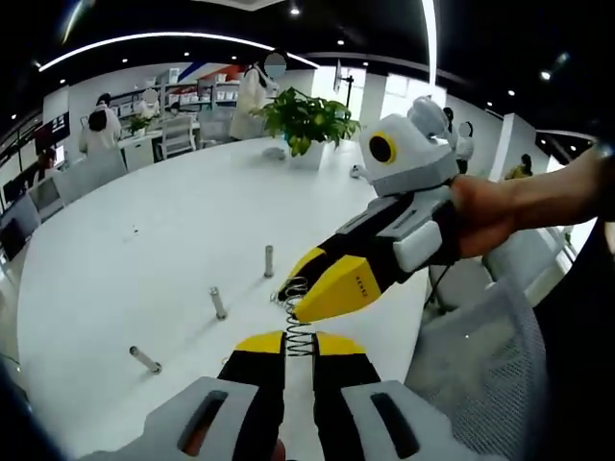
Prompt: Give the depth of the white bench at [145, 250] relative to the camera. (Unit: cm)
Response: Around 32.3 cm.

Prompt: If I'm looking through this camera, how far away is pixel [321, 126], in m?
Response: Around 0.657 m.

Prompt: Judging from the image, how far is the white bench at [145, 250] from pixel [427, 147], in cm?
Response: Around 46.8 cm.

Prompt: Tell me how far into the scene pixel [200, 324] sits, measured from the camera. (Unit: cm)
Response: Around 23.4 cm.

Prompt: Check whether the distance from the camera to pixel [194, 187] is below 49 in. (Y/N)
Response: Y.

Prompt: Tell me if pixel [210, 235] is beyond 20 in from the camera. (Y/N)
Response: N.

